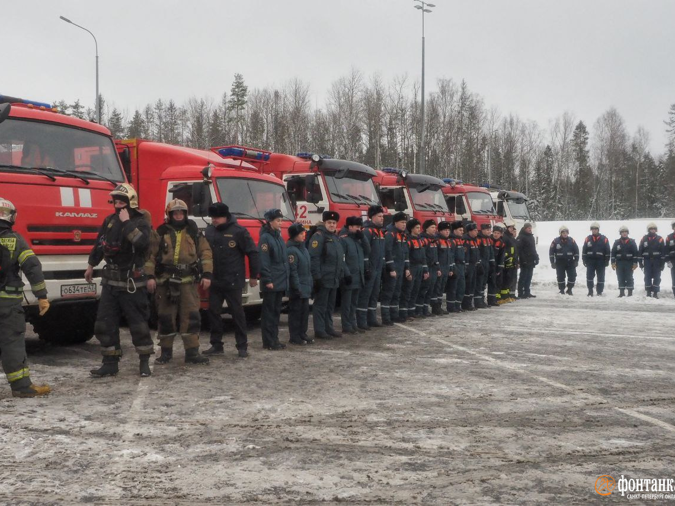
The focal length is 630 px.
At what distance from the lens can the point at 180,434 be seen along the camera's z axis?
469 cm

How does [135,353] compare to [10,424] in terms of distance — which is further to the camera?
[135,353]

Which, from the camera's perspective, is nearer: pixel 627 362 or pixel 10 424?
pixel 10 424

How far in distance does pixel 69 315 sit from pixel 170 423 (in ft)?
14.1

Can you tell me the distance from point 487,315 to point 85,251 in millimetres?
8025

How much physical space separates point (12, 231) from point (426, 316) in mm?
8243

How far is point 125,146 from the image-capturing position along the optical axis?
10.1 metres

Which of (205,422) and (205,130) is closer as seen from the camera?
(205,422)

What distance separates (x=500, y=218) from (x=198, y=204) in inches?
485

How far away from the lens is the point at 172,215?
733cm

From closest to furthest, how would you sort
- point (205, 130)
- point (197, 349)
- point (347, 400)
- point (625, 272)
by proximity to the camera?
point (347, 400) < point (197, 349) < point (625, 272) < point (205, 130)

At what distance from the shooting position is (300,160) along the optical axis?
12.9 meters

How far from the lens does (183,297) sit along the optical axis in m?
7.36

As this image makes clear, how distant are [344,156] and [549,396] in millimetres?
42850

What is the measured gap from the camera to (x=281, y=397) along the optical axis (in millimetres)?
5826

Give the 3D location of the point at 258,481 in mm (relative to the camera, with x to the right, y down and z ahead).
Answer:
(-479, 1388, 3815)

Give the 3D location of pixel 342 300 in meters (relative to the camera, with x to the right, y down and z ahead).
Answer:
(0.09, 0.77, 10.31)

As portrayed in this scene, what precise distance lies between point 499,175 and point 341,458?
58.8 m

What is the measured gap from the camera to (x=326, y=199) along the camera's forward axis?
41.2 feet

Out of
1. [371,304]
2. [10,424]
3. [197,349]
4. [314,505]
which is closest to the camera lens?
[314,505]

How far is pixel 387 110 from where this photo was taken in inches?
1925

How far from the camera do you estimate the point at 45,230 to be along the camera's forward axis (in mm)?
7079

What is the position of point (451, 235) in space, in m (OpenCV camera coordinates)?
(2.40, -0.37, 13.32)
